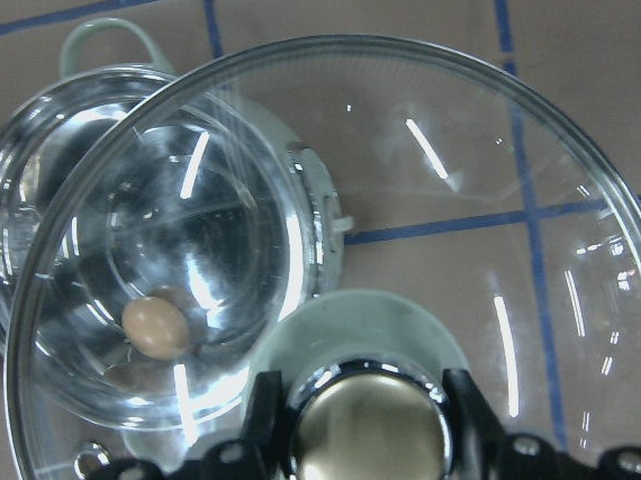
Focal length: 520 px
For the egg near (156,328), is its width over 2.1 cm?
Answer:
yes
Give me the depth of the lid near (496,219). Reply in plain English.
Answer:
Looks like 43.4 cm.
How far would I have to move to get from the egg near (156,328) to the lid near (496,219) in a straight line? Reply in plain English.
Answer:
Around 28.0 cm.
